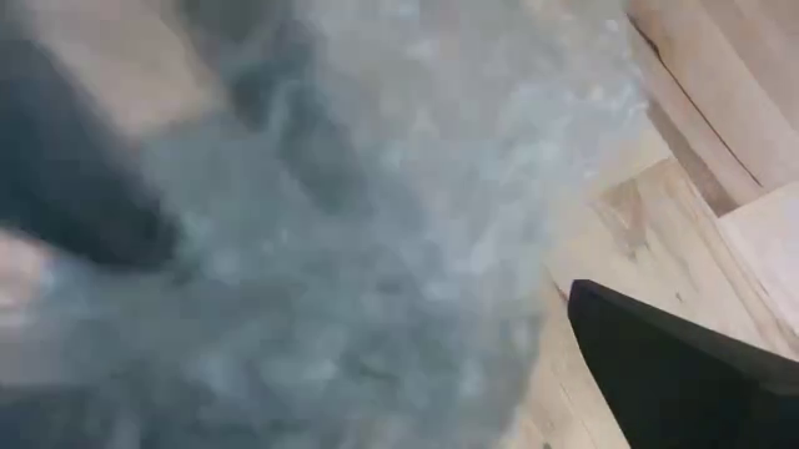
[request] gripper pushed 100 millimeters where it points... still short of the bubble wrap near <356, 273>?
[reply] Nope.
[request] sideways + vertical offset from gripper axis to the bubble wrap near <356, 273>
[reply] Left 28 millimeters, then down 21 millimeters.
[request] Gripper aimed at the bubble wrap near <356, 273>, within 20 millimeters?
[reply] Nope.
